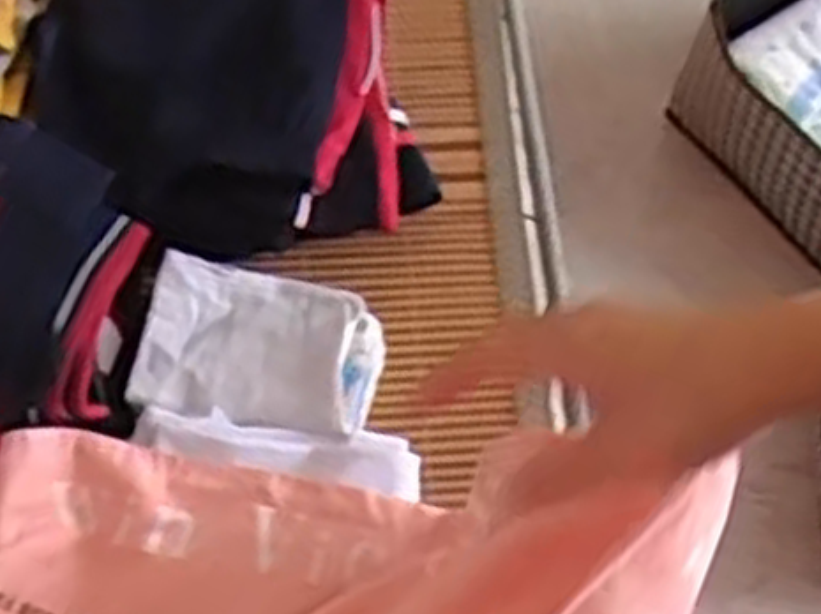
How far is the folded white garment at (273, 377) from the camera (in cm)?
86.8
